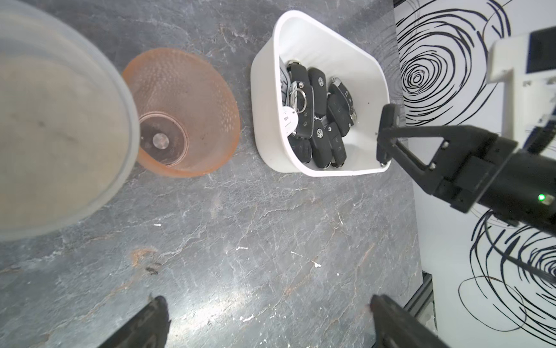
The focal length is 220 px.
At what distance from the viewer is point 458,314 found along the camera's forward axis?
58.0 cm

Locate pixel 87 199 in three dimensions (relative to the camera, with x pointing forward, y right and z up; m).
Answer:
(0.066, -0.061, -0.008)

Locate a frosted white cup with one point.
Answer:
[31, 122]

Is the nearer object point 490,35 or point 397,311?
point 397,311

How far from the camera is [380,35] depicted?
524mm

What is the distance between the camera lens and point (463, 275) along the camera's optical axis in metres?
0.566

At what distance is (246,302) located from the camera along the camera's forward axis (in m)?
0.233

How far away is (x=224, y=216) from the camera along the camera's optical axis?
226 mm

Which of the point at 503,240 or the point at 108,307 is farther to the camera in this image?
the point at 503,240

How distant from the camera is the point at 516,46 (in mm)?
193

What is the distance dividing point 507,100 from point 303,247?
247 mm

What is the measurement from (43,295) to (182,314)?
0.327 feet

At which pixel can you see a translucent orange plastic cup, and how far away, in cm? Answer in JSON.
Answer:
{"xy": [180, 112], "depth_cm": 19.1}

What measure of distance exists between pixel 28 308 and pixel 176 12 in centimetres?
25.3

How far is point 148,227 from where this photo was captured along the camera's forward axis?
18.0 centimetres

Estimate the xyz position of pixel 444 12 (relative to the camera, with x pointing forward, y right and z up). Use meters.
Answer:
(0.567, 0.412, 0.372)

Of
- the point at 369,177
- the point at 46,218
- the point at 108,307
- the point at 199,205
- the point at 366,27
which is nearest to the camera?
the point at 46,218

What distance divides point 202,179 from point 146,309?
0.144 metres

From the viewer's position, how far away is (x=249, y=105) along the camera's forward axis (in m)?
0.264
